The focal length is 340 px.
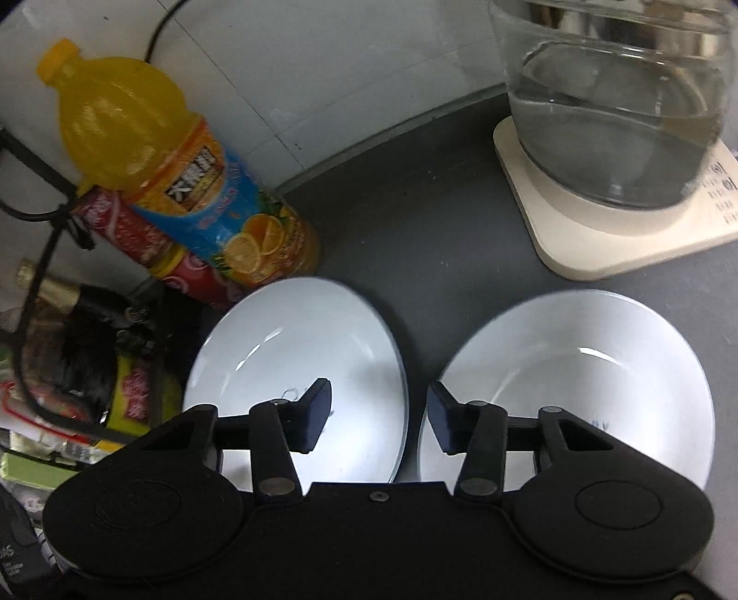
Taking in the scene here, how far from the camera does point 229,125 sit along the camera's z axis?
9.11 inches

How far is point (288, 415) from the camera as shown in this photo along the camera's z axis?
0.327 feet

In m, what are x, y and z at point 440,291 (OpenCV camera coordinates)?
(0.045, -0.009, 0.246)

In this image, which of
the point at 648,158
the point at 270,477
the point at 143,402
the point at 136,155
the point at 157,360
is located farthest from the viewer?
the point at 157,360

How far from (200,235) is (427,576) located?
229 mm

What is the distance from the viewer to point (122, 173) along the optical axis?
0.15 m

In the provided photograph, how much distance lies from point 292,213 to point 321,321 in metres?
0.09

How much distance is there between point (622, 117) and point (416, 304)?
0.18 metres

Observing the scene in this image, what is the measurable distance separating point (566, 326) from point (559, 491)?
151 millimetres

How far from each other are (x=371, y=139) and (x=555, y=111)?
174mm

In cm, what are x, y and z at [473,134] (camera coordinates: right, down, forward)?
(8.5, -15.2, 27.3)

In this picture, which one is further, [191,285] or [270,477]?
[191,285]

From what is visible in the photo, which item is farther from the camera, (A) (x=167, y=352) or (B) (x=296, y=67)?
(A) (x=167, y=352)

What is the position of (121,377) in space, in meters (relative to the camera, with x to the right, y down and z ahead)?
(-0.212, 0.060, 0.220)

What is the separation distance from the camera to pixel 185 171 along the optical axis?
17.1cm

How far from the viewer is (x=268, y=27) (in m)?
0.17

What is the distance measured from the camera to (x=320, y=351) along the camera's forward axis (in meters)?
0.25

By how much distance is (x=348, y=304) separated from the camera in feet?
0.75

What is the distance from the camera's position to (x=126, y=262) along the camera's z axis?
0.28 metres

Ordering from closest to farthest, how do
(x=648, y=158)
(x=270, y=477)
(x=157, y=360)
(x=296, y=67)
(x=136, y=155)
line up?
(x=270, y=477) < (x=648, y=158) < (x=136, y=155) < (x=296, y=67) < (x=157, y=360)

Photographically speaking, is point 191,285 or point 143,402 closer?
point 143,402

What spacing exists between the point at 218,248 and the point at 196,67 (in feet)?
0.46

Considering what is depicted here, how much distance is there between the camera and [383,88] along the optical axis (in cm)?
23.7
